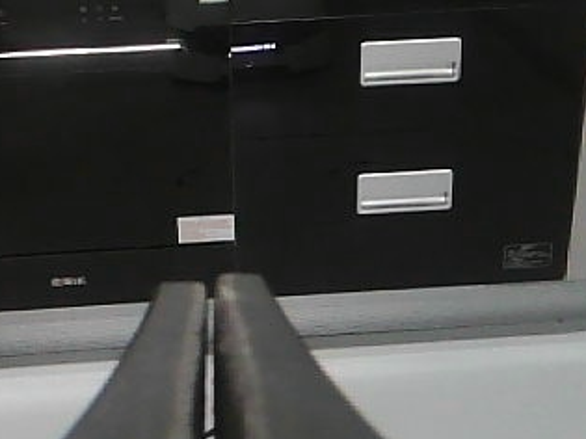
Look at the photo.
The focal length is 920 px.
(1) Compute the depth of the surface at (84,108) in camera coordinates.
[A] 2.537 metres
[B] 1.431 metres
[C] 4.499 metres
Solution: [B] 1.431 metres
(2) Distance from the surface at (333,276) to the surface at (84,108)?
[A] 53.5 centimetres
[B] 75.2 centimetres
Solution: [A] 53.5 centimetres
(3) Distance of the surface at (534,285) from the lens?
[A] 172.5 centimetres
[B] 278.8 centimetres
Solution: [A] 172.5 centimetres
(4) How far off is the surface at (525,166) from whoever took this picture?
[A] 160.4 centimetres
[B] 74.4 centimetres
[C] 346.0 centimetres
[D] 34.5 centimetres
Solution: [A] 160.4 centimetres
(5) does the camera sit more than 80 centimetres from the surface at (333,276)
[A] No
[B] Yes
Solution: [B] Yes
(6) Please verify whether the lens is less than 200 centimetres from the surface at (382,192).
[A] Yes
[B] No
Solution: [A] Yes
